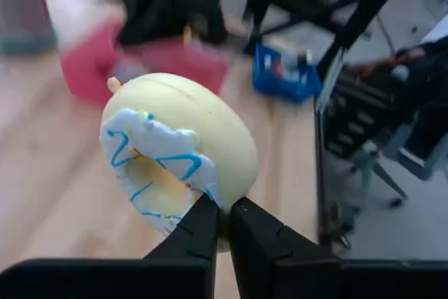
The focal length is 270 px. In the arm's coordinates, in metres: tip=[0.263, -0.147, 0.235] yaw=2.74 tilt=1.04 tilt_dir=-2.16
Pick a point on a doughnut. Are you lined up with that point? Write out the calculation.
Doughnut: pixel (179, 150)
Where the gripper would land if it went straight down: (222, 201)
Gap right in the picture: about -0.023 m
Gap up in the picture: about 0.005 m
Picture right, in the arm's axes = (cos(yaw), sin(yaw)) = (cos(2.74), sin(2.74)) = (-0.920, 0.391)
Picture up, in the arm's axes = (-sin(yaw), cos(yaw)) = (-0.391, -0.920)
Move = gap right * picture right + gap up * picture up = -0.023 * (-0.920, 0.391) + 0.005 * (-0.391, -0.920) = (0.019, -0.014) m
New position = tip + move = (0.263, -0.147) + (0.019, -0.014) = (0.282, -0.161) m
Length of the move = sqrt(0.019^2 + (-0.014)^2) = 0.024 m
Lined up (within 0.02 m)? 0.024 >= 0.02, so no
